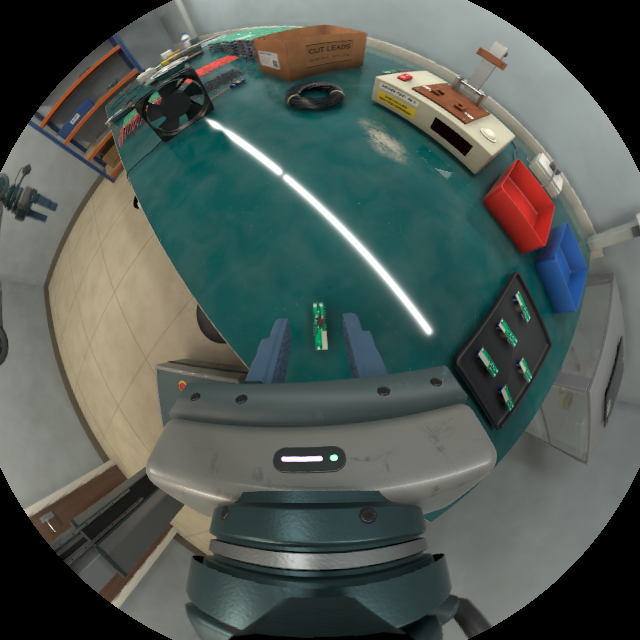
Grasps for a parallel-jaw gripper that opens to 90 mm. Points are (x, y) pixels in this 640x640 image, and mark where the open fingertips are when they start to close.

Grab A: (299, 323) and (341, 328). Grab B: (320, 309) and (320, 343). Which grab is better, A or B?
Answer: A

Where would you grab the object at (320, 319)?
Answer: [[303, 326], [337, 325]]

